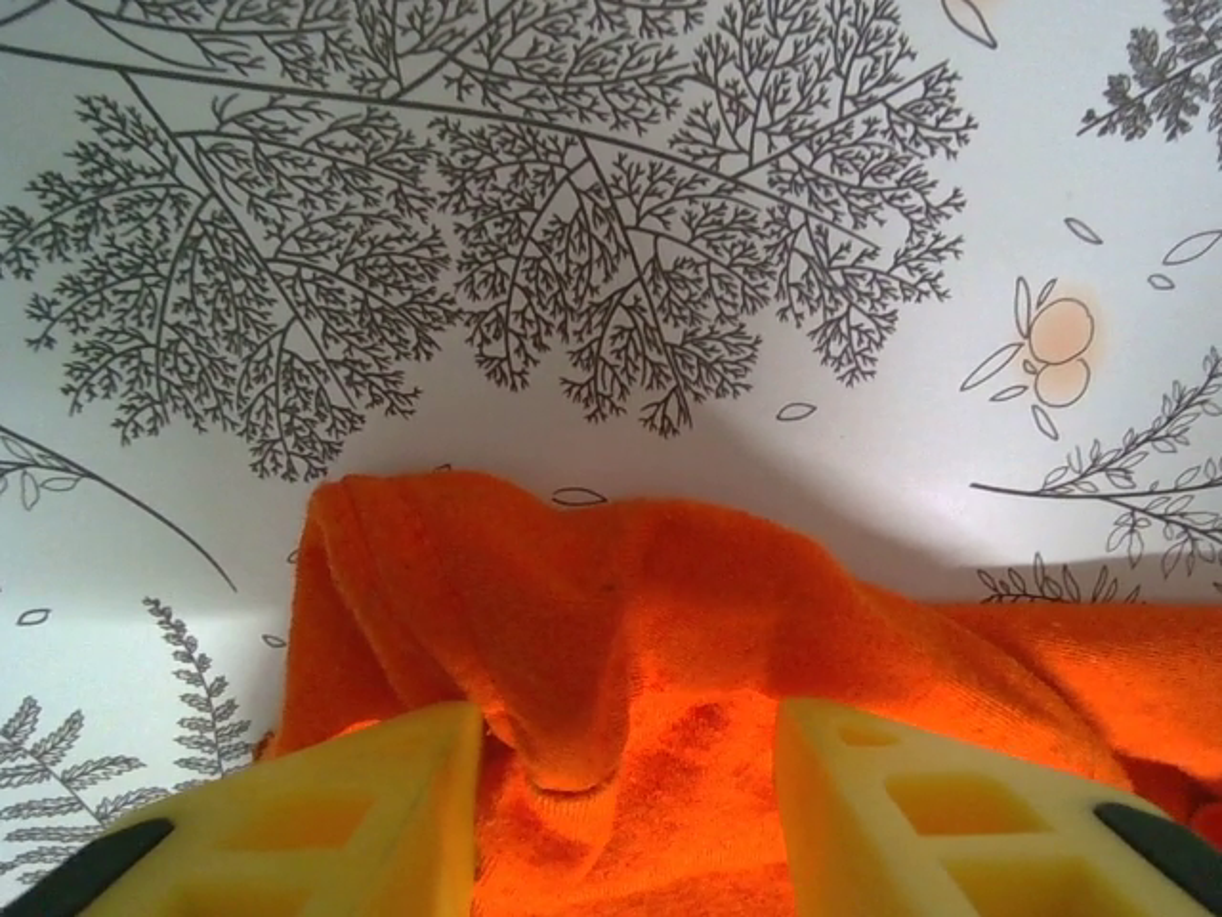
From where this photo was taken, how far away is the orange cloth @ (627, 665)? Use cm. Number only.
9.4

